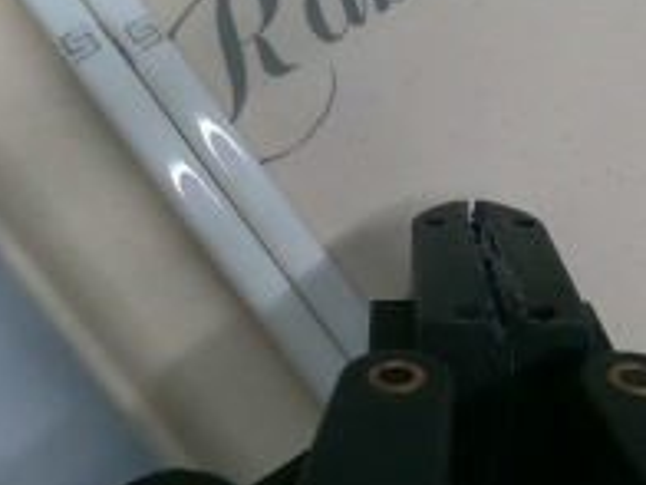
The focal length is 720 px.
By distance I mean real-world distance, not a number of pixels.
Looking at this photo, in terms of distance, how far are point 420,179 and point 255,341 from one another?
38mm

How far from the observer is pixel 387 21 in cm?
13.0

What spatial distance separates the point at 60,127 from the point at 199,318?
0.039 metres

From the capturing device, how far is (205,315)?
11.3 cm

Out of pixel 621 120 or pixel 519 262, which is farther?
pixel 621 120

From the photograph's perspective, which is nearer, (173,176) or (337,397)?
(337,397)

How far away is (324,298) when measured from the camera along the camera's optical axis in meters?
0.115

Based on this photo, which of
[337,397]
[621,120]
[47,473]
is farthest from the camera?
[621,120]

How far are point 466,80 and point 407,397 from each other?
7.8cm

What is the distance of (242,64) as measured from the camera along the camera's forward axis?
0.412ft

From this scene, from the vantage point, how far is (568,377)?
0.072 metres

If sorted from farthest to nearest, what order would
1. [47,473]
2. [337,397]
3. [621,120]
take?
[621,120]
[47,473]
[337,397]

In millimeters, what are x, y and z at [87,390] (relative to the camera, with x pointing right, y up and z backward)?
(-34, -22, -110)

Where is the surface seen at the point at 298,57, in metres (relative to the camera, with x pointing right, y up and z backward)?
(-0.004, 0.033, -0.126)

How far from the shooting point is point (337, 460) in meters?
0.059

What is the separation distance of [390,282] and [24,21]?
0.074 meters

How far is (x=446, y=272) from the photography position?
0.271 feet

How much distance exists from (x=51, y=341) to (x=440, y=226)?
6.0 cm

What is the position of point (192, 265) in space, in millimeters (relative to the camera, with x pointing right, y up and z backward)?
(-20, -3, -115)

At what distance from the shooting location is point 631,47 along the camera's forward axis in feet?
0.436

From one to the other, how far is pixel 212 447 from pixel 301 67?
6.4 centimetres

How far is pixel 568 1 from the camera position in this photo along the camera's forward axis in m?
0.135

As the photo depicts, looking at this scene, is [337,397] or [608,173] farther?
[608,173]
